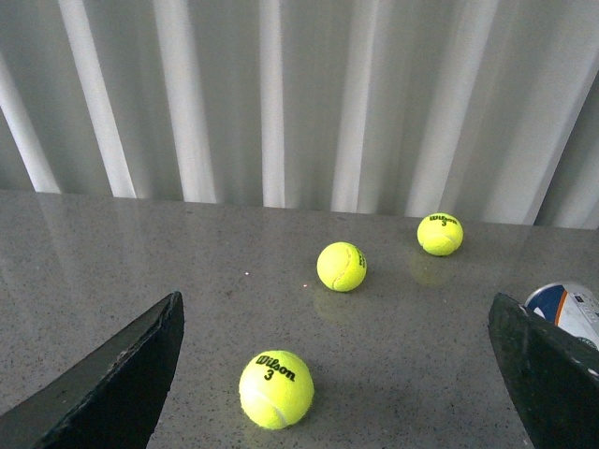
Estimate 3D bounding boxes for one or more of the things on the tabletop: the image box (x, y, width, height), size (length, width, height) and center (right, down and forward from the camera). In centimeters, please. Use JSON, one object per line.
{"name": "yellow tennis ball", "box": [239, 350, 75, 79], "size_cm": [6.5, 4.7, 6.2], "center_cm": [-2.1, 15.6, 33.6]}

